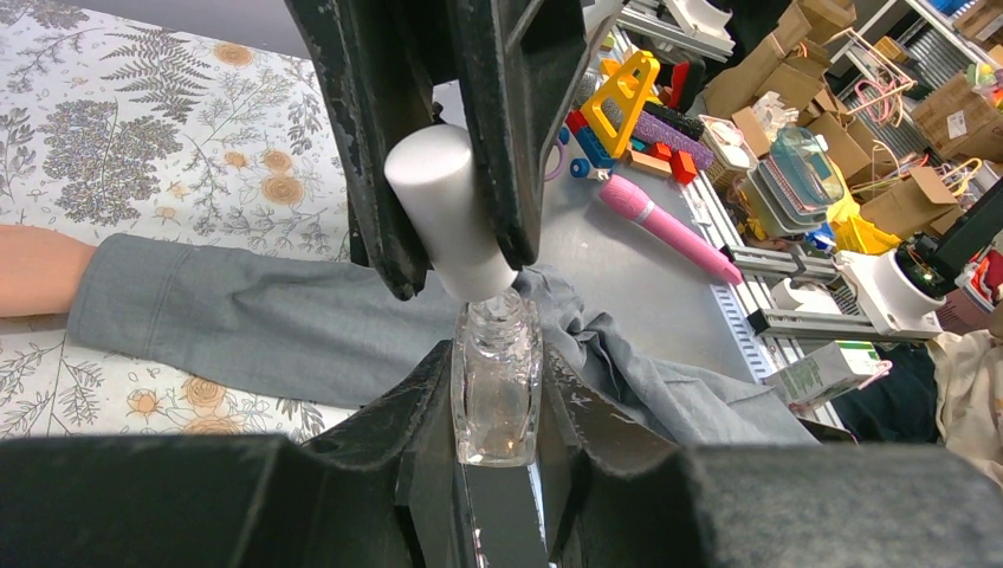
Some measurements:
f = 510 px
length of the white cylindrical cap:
1.3 in
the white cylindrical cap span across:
0.5 in
